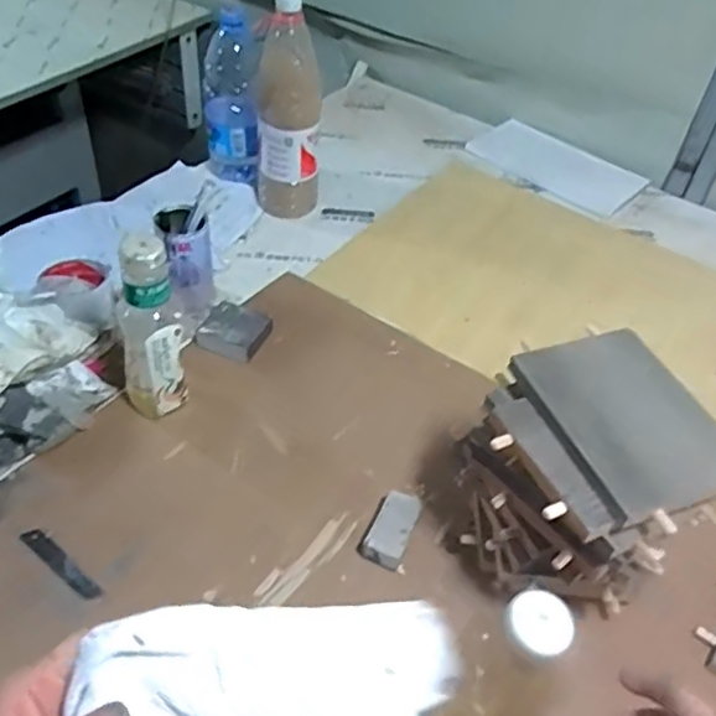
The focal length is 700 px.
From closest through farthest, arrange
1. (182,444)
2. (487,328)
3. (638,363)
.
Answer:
(638,363) → (182,444) → (487,328)

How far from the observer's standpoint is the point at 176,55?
63.04 inches

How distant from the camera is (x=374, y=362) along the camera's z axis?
2.764 ft

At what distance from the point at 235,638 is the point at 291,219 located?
2.603 feet

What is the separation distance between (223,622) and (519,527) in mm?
281

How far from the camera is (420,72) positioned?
1417mm

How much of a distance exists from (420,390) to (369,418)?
77mm

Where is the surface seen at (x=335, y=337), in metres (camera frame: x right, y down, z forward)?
(-0.029, -0.026, 0.875)

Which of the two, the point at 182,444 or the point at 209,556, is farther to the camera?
the point at 182,444

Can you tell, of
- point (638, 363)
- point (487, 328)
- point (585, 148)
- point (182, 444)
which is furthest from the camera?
point (585, 148)

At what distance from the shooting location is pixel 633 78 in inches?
46.67

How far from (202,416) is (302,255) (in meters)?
0.348

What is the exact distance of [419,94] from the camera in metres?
1.425

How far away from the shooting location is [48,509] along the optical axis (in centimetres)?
65.8

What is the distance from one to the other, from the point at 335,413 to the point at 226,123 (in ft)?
1.882

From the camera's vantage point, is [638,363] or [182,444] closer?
[638,363]

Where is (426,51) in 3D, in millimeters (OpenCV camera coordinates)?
(139, -620, 1407)

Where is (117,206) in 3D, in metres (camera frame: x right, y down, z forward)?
(-0.368, -0.232, 1.062)

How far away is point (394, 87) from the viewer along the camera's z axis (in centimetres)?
145.6

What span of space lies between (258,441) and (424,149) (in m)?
0.727

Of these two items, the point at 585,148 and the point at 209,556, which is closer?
the point at 209,556

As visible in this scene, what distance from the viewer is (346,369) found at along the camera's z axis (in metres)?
0.834

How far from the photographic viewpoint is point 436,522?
0.692m
